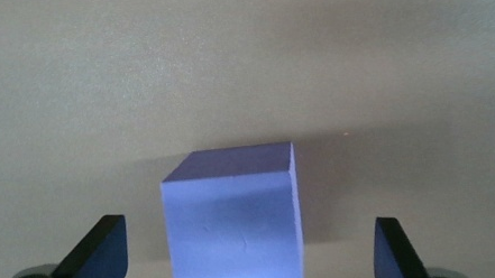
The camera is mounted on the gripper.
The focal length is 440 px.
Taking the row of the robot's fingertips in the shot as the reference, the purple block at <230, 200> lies above it.
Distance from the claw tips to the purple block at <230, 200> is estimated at 3.2 cm.
